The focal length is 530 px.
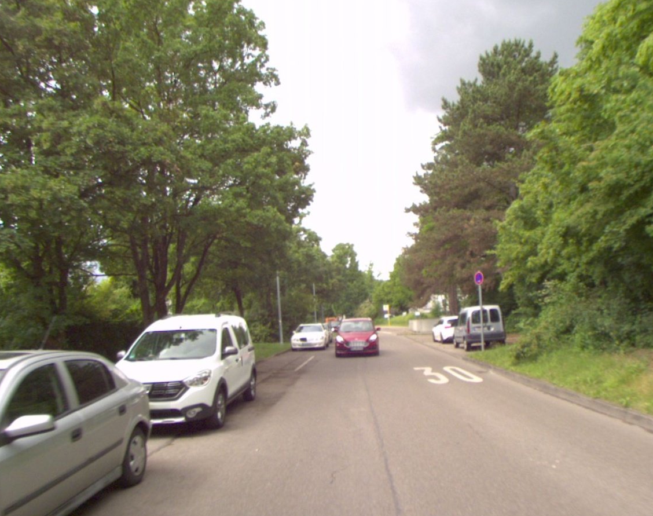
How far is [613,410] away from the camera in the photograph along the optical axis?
7.58m

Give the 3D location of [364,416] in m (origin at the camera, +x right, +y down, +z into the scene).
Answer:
(0.69, 2.79, 8.97)

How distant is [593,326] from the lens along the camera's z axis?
10.8 meters

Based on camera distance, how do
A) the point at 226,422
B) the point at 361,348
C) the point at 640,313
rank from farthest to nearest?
1. the point at 361,348
2. the point at 640,313
3. the point at 226,422

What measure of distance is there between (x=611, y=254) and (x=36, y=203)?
1125cm

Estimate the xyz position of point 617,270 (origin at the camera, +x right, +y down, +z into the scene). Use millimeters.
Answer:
(6803, 318, 12002)

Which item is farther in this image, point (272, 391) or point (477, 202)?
point (477, 202)

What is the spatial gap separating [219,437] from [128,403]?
2.82 m

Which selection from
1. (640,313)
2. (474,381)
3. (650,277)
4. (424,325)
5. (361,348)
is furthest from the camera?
(424,325)

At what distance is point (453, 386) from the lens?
12.1 meters

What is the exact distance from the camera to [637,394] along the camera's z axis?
312 inches

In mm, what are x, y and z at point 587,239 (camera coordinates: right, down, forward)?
(5187, -336, 10333)

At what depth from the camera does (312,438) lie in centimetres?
738

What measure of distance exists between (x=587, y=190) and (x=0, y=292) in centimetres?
1661

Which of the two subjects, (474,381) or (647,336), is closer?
(647,336)

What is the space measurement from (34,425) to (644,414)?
747 cm

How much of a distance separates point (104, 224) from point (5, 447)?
437 inches

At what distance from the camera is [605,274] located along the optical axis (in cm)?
1184

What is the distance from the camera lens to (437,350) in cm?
2402

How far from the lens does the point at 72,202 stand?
1054 cm

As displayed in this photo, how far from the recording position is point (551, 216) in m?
15.3

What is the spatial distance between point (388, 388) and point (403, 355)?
10143 mm
